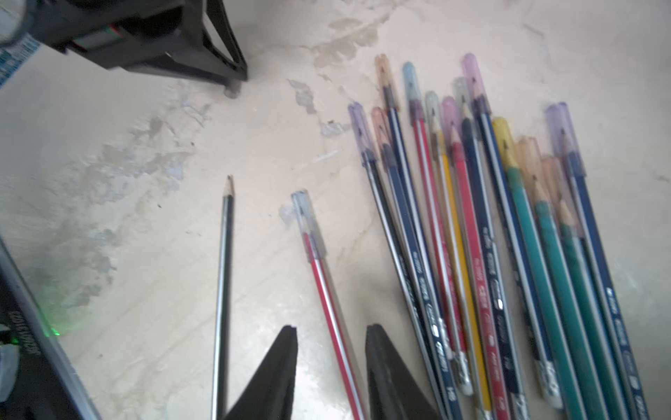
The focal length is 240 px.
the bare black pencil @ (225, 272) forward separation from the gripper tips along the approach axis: 7 cm
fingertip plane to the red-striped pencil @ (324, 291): 5 cm
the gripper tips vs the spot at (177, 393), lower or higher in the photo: higher
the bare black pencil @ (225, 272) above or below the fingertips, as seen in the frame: above
